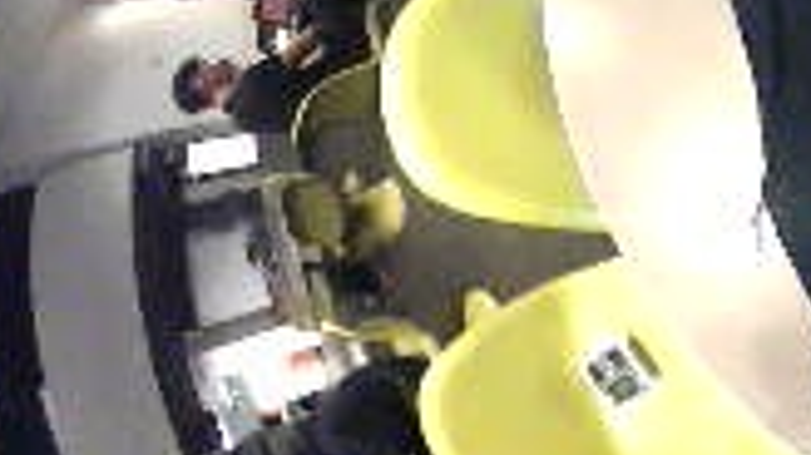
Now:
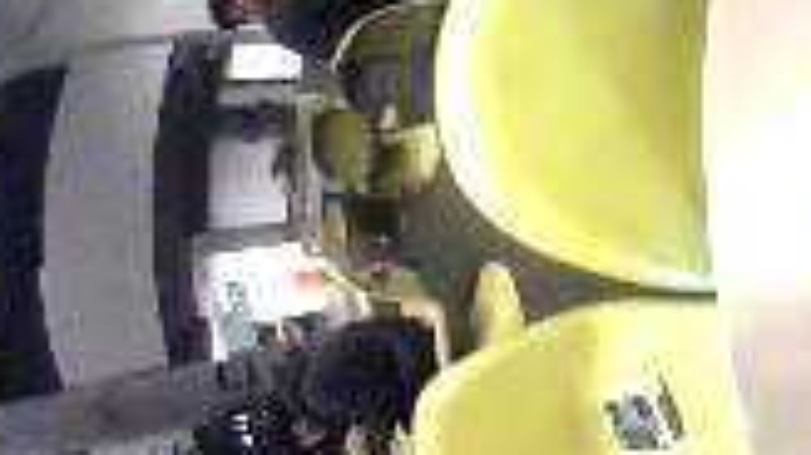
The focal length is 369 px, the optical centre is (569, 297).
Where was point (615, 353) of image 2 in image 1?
[583, 316]
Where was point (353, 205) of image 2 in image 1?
[333, 272]
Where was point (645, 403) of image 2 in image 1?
[618, 353]
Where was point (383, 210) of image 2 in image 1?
[362, 274]
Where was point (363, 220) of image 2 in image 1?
[345, 287]
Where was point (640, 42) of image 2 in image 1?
[524, 50]
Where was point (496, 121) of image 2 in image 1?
[431, 126]
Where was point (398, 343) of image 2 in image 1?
[398, 379]
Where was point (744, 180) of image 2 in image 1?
[584, 106]
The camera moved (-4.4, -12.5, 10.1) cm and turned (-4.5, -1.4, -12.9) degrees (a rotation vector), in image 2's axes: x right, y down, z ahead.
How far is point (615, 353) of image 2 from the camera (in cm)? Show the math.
Match in image 1: (583, 316)
Lens distortion: small
Without the rotation = (583, 316) rotated by (4.5, 1.4, 12.9) degrees = (591, 291)
Parallax in y = 291 - 353 = -62 px
Pixels from centre = 291 - 297 = -6 px
Depth = (focal length * move down - pixels from centre * move ahead) / parallax = (369 * (-12.5) - (-6) * 10.1) / (-62) = (-4612.5 - (-60.6)) / (-62) = -4551.9 / (-62) = 73.4 cm
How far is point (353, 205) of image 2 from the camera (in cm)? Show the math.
Match in image 1: (333, 272)
Lens distortion: too large to triangulate
Depth ~ 285.1 cm
